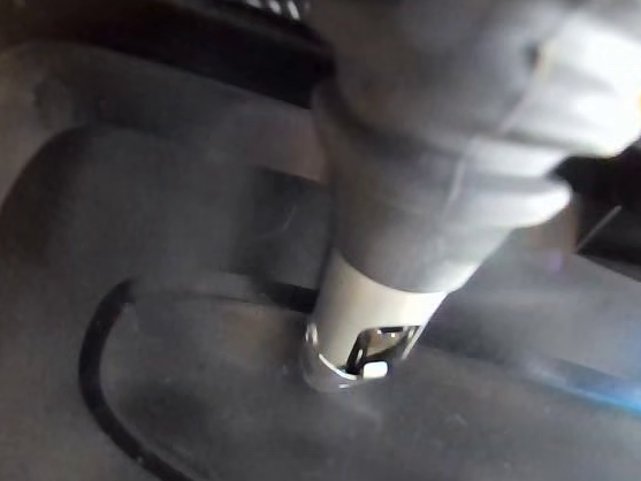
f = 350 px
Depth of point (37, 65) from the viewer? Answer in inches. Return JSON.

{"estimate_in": 8.0}

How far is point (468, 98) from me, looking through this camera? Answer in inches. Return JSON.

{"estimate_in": 3.6}

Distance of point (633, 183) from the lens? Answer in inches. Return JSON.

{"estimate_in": 6.9}

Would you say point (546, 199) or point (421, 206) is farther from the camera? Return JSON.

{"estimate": "point (421, 206)"}

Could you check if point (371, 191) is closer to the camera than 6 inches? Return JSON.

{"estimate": true}

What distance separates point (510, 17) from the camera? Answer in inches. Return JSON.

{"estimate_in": 3.2}

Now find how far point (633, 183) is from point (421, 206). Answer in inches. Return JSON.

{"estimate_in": 6.5}

